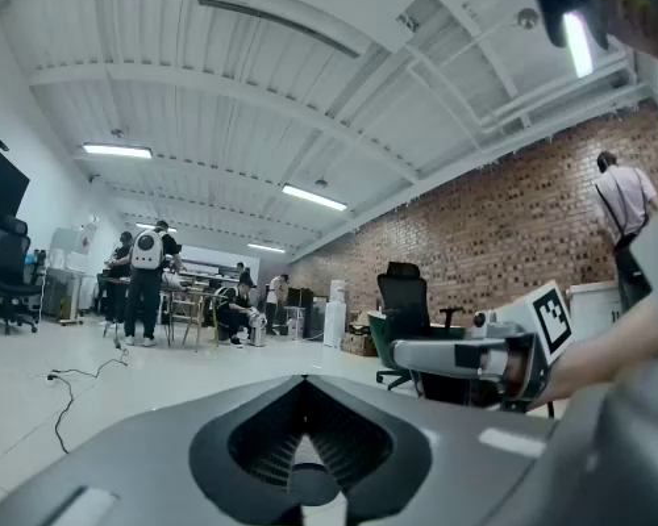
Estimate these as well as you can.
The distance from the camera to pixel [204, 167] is 294 centimetres.
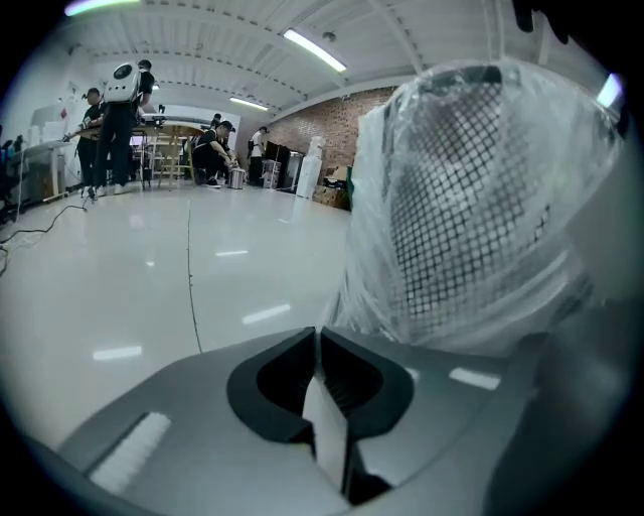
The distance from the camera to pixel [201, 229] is 49 centimetres.
